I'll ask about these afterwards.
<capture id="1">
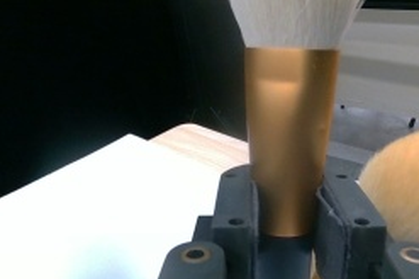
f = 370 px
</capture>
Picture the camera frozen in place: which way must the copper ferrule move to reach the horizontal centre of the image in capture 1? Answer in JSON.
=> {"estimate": "left"}
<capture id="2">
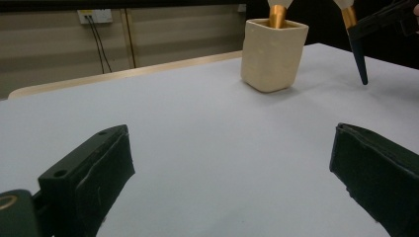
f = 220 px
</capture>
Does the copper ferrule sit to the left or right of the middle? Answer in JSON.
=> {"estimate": "right"}
